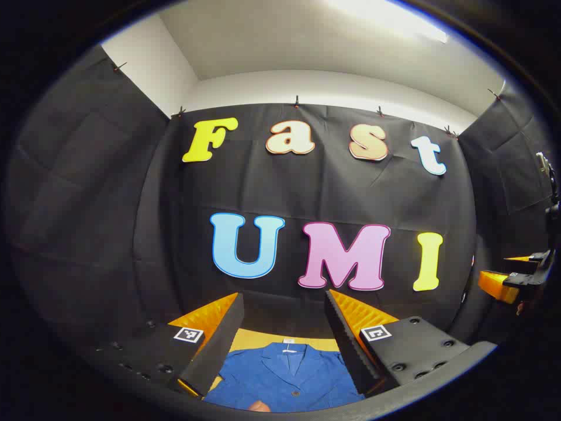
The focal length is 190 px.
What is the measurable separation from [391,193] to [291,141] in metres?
0.500

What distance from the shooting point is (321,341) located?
0.606 meters

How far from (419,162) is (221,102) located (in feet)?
4.021

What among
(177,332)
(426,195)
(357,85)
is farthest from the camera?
(357,85)

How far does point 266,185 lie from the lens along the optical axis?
77.6cm

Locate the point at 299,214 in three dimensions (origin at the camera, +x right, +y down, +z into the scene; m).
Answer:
(0.075, 0.017, 0.733)

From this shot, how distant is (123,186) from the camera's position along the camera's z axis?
707 millimetres

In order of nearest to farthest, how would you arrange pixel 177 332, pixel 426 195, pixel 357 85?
pixel 177 332, pixel 426 195, pixel 357 85

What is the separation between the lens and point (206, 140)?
2.850 feet

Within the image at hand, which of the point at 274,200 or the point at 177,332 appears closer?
the point at 177,332

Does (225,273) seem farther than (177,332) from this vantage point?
Yes

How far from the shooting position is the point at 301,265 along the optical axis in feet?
2.305

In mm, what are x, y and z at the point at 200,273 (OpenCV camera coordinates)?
(-374, 334, 771)

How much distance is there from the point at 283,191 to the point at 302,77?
93.6 centimetres

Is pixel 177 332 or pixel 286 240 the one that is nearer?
pixel 177 332

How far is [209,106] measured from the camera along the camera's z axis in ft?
3.354

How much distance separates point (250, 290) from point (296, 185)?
54.2 centimetres

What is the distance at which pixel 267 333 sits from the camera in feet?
2.239

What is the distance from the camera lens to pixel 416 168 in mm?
637

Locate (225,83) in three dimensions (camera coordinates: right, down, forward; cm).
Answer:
(-41.9, -110.0, 106.1)

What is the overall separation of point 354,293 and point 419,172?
0.645 m

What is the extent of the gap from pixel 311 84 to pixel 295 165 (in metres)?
0.698

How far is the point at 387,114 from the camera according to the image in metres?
0.752
